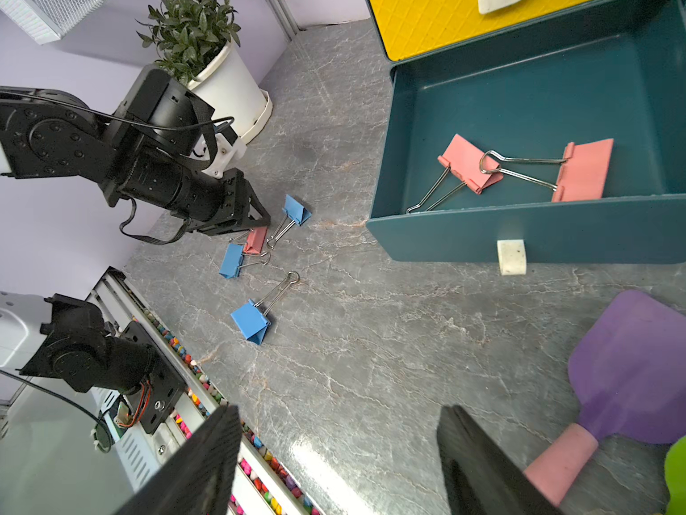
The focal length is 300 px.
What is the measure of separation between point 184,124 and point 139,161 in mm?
56

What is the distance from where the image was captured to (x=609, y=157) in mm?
258

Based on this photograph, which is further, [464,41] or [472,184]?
[472,184]

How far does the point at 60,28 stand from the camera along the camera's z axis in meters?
0.40

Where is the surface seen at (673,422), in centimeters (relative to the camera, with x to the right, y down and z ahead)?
(21.2, 9.9, 20.0)

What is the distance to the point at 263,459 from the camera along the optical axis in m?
0.32

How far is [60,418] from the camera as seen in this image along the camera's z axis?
475 millimetres

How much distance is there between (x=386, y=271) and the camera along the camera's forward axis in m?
0.35

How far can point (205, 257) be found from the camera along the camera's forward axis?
50.2 cm

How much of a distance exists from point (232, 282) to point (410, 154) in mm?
301

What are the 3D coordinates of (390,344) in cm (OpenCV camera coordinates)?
(4.8, 8.2, 30.9)

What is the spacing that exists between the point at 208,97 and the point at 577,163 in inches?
22.46

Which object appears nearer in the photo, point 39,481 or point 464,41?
point 464,41

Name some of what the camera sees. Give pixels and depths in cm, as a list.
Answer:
- purple shovel (656, 365): 21.3 cm

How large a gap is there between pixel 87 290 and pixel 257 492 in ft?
1.88

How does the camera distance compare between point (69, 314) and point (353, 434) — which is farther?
point (69, 314)

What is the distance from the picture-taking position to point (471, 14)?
213 mm

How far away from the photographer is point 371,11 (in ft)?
0.74
